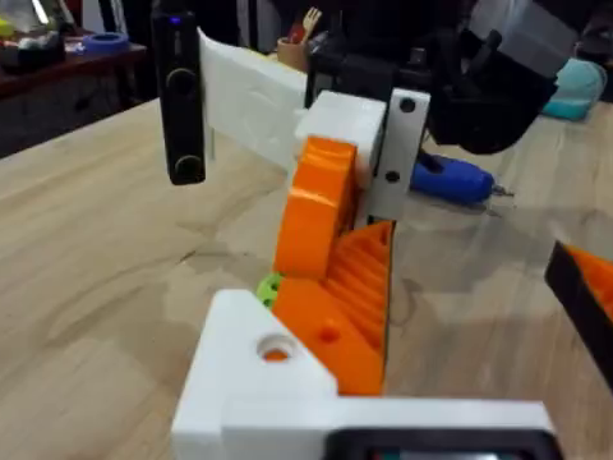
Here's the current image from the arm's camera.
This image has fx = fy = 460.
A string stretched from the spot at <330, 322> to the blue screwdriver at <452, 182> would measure 43 cm.
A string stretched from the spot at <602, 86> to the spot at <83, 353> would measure 81 cm.
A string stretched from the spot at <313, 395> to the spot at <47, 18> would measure 172 cm.
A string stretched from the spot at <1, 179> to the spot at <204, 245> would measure 27 cm.
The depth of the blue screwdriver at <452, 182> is 51 cm.
